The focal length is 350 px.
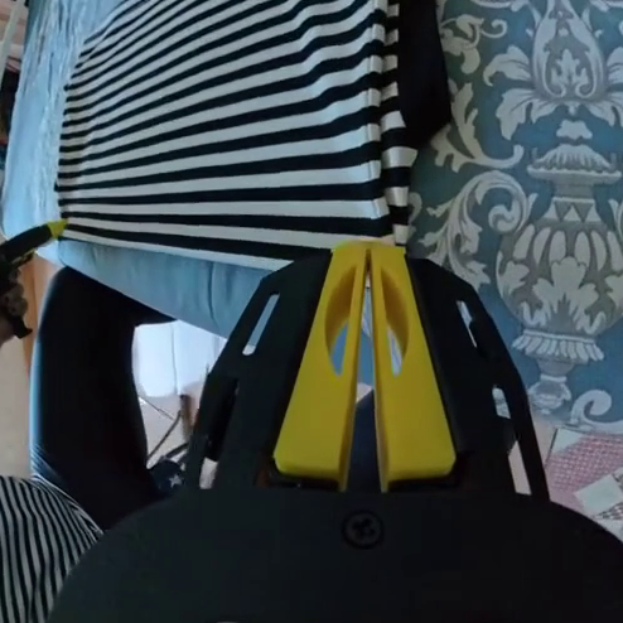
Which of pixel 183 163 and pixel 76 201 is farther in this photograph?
pixel 76 201

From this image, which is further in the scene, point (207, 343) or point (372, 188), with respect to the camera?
point (207, 343)

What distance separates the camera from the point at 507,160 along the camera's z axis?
19.0 cm

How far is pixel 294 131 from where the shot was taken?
27.2cm

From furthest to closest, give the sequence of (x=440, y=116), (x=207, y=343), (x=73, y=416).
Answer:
(x=207, y=343)
(x=73, y=416)
(x=440, y=116)

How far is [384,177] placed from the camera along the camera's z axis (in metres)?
0.22

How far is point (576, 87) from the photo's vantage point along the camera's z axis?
0.15 meters

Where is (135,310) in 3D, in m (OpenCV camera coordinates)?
(-0.361, 0.007, 0.689)

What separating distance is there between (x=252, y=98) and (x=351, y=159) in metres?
0.14

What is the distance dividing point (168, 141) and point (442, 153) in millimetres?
325

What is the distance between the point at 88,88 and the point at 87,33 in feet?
0.83

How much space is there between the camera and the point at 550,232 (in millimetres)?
182

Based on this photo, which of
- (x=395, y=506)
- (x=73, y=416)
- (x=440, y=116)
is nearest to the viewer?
(x=395, y=506)

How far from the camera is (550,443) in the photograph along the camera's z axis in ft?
2.65

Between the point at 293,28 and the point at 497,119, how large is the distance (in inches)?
8.11

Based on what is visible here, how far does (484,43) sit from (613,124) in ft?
0.35

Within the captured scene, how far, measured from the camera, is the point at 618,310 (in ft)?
0.54

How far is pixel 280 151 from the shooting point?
0.28 metres

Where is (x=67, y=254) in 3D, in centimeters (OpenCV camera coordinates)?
(-50.2, -9.7, 63.2)

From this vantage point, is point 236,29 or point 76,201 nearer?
point 236,29

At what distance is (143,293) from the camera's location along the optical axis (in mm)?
463

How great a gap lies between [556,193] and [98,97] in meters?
0.70

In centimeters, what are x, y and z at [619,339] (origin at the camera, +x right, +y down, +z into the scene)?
(18.5, 2.5, 16.4)
